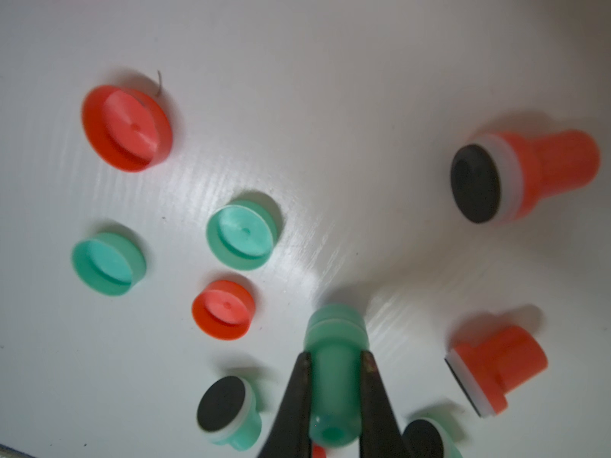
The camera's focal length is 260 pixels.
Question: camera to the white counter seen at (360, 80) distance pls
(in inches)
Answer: 3.2 inches.

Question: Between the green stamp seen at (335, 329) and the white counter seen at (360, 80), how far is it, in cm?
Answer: 8.0 centimeters.

